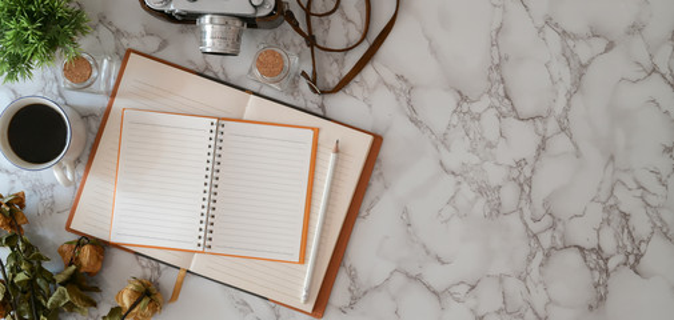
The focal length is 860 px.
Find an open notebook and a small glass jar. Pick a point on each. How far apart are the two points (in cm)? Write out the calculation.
Open notebook: pixel (214, 184), depth ~ 93.2 cm
Small glass jar: pixel (90, 74), depth ~ 92.7 cm
Gap across the image ~ 17.8 cm
Depth gap = 93.2 - 92.7 = 0.5 cm
Distance = sqrt(gap across the image**2 + depth gap**2) = sqrt(17.8**2 + 0.5**2) = 17.8 cm
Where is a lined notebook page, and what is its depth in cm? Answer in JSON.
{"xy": [147, 96], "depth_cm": 94.1}
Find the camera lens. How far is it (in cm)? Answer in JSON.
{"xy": [220, 35], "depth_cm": 87.8}
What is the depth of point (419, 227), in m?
0.942
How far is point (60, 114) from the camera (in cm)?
89.6
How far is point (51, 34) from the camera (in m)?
0.862
